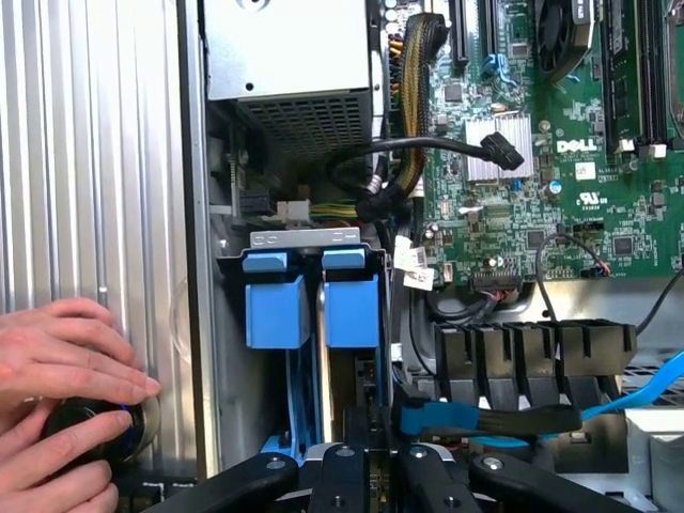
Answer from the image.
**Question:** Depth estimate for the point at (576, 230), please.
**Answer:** 28.9 cm

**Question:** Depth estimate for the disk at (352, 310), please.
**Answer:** 16.8 cm

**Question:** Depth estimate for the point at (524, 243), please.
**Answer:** 29.7 cm

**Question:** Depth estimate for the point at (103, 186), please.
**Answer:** 35.0 cm

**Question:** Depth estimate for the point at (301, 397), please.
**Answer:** 19.6 cm

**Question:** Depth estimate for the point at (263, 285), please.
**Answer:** 17.1 cm

